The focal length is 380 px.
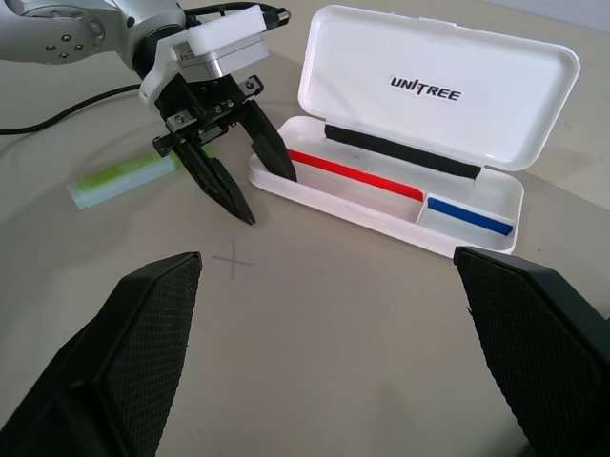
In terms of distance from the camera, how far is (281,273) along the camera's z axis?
10.09 inches

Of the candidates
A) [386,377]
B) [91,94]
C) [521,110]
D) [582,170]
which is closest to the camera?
[386,377]

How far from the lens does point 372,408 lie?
197 millimetres

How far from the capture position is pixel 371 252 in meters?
0.266

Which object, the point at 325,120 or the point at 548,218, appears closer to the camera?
the point at 548,218

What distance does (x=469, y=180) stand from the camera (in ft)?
0.981

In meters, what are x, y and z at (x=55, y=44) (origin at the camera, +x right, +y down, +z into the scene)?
(-0.160, -0.120, 0.244)

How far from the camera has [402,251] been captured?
0.265 m

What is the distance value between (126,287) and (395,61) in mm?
264

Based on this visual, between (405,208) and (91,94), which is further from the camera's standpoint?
(91,94)

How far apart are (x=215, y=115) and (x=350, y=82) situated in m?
0.113

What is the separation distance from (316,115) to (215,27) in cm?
14.3

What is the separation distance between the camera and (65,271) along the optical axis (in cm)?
26.1

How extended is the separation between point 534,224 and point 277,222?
0.623 ft

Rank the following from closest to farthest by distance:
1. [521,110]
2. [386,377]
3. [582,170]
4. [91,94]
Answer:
[386,377], [521,110], [582,170], [91,94]

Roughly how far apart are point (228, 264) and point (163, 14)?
171 millimetres

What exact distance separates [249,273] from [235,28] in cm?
15.0

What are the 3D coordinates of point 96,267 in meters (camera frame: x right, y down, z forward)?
(-0.143, 0.028, 0.263)

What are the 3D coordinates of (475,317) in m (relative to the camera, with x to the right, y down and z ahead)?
(0.044, 0.023, 0.093)

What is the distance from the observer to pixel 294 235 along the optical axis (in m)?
0.278

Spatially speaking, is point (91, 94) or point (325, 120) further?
point (91, 94)

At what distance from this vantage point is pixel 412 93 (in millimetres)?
282

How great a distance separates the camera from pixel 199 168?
261 millimetres
